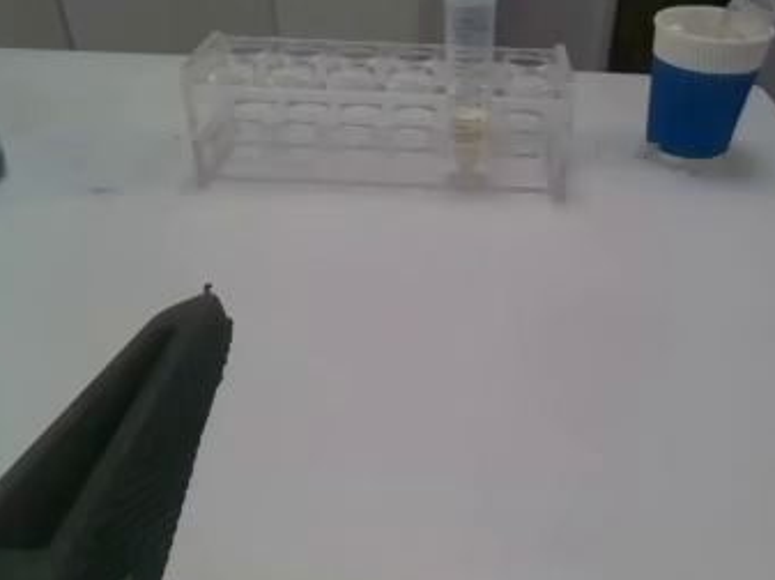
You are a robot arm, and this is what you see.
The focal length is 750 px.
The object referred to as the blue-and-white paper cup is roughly 9.9 cm long.
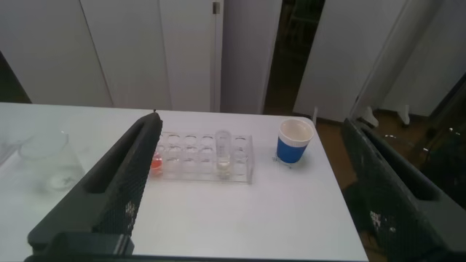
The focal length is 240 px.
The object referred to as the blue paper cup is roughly 10.0 cm long.
